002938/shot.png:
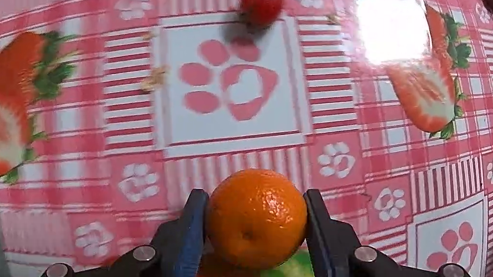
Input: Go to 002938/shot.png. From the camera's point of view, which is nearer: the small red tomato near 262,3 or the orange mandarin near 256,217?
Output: The orange mandarin
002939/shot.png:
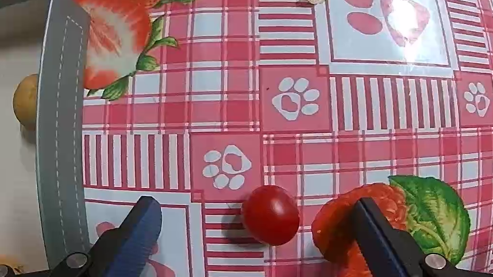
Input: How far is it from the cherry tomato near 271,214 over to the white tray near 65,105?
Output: 3.7 inches
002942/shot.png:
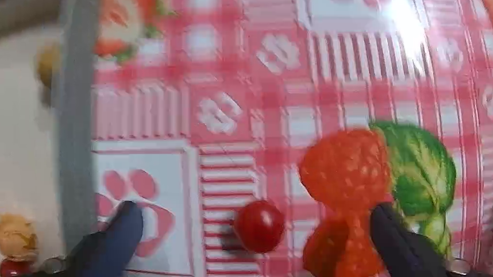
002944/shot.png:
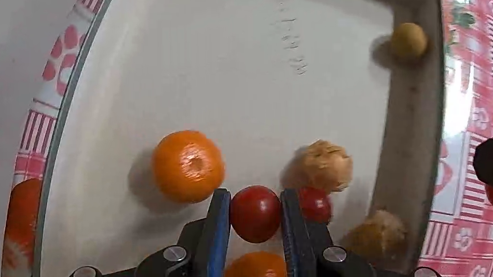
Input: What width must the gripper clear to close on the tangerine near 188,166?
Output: 1.4 inches
